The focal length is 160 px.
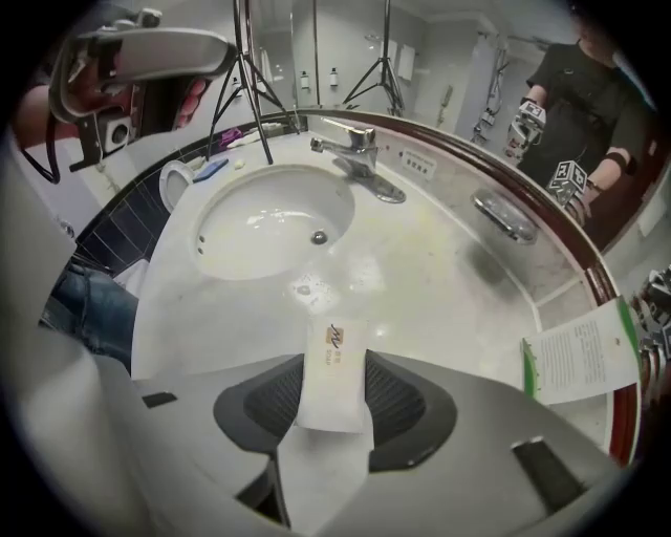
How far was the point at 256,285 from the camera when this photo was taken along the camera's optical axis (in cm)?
18.2

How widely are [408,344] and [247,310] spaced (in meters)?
0.179

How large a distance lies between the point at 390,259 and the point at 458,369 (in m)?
0.156

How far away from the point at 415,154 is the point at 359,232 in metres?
0.251

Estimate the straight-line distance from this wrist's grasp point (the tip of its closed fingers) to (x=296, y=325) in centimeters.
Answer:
6.3

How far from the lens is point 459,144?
0.630 feet

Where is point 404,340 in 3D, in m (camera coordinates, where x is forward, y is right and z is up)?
(0.149, 0.067, -0.071)

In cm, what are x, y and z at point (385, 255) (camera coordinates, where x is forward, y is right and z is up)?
(21.3, 6.4, 2.3)

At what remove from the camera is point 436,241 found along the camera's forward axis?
0.231m

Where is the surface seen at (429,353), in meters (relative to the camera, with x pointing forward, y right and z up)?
(0.140, 0.093, -0.085)

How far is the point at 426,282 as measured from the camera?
189 millimetres

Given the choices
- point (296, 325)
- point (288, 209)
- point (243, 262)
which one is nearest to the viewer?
point (296, 325)

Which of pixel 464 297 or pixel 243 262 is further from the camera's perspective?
pixel 243 262

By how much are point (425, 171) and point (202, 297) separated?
46.2cm

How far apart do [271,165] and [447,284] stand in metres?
0.549

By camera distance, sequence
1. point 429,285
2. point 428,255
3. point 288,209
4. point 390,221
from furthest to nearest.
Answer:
1. point 288,209
2. point 390,221
3. point 428,255
4. point 429,285

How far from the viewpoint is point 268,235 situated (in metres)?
0.416

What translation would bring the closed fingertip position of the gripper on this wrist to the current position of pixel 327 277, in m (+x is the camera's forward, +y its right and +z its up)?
(0.085, -0.007, 0.047)

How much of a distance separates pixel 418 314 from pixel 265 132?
1.260m

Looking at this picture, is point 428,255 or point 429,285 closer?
point 429,285

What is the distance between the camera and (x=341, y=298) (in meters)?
0.176

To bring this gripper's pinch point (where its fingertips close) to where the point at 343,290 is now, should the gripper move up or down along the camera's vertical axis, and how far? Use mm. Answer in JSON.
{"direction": "up", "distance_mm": 32}

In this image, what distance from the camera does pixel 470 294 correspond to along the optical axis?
0.582 feet

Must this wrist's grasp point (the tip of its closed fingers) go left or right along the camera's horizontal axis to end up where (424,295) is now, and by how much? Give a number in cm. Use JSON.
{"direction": "right", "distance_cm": 11.1}

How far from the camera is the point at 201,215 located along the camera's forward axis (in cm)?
29.9

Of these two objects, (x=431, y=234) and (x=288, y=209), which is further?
(x=288, y=209)

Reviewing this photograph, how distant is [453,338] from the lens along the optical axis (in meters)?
0.147
